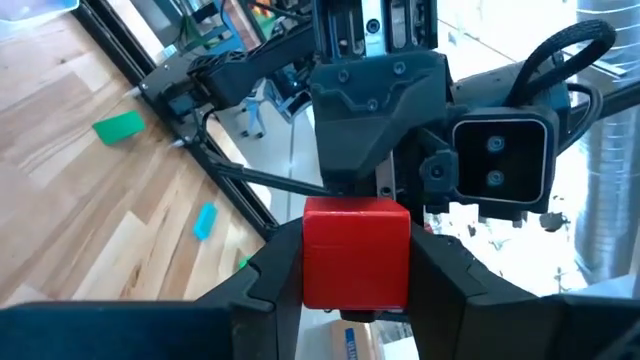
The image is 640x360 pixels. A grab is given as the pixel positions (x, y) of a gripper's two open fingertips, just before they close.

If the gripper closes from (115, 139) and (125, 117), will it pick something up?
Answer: No

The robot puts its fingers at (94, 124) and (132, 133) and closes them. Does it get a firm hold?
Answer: No

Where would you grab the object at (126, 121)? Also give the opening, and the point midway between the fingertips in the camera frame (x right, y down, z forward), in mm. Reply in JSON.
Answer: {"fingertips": [[110, 111], [131, 143]], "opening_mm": 51, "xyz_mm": [-287, -79, 459]}

